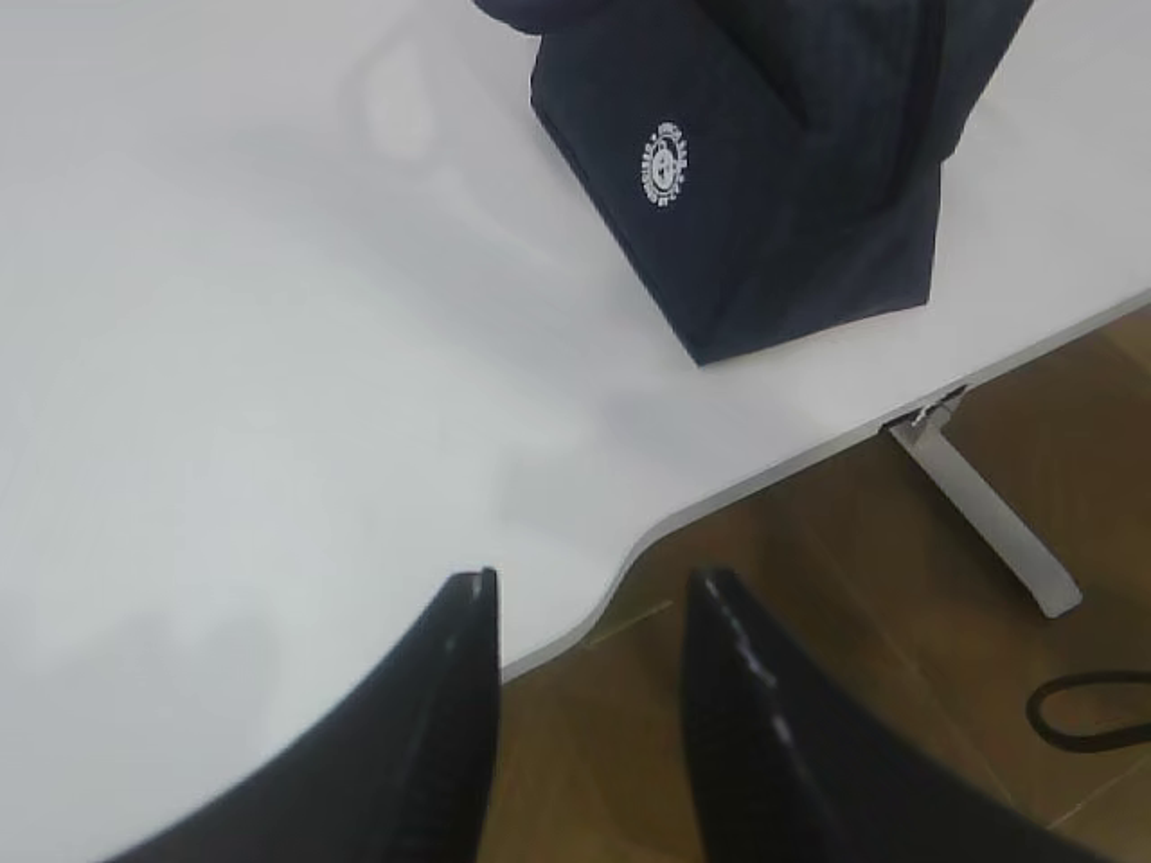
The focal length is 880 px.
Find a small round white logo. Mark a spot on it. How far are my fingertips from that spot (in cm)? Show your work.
Where the fingertips would meet: pixel (595, 663), depth ~ 12.0 cm
Small round white logo: pixel (666, 168), depth ~ 39.2 cm
Forward = object depth - fingertip depth = 39.2 - 12.0 = 27.2 cm
Right of the fingertips ~ 3.7 cm
Down from the fingertips ~ -13.9 cm
Total distance = sqrt(forward**2 + right**2 + down**2) = sqrt(27.2**2 + 3.7**2 + (-13.9)**2) = 30.8 cm
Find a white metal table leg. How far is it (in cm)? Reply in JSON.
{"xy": [997, 522], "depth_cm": 118.0}
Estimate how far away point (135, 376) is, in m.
0.413
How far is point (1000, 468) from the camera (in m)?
1.264
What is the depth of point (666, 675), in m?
1.131
